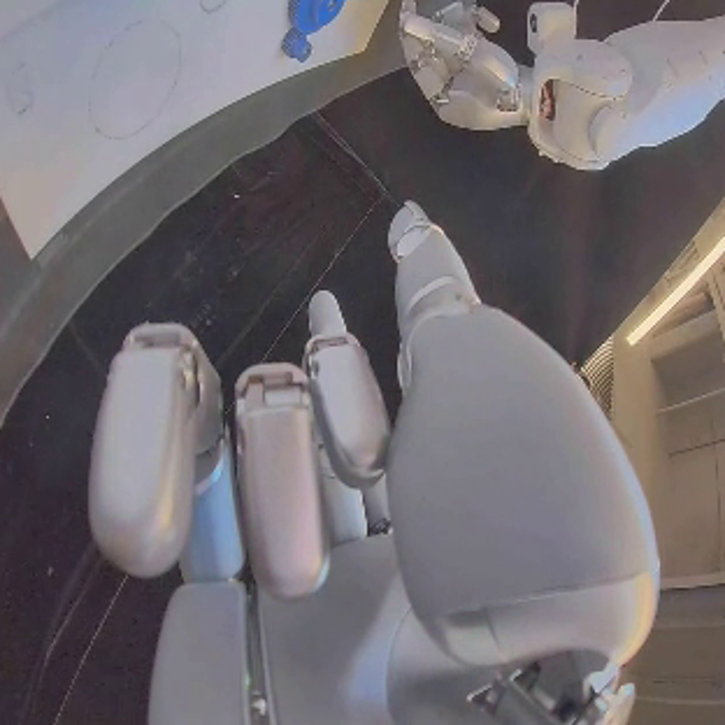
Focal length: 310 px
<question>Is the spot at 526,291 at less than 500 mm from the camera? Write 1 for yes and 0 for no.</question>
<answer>0</answer>
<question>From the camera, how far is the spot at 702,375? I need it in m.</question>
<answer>1.531 m</answer>
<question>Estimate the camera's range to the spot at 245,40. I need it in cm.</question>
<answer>18.1 cm</answer>
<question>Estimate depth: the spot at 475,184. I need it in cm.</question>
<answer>92.9 cm</answer>
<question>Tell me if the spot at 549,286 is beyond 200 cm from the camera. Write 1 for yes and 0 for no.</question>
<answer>0</answer>
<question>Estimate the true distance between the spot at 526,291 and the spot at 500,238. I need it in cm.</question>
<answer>23.1 cm</answer>
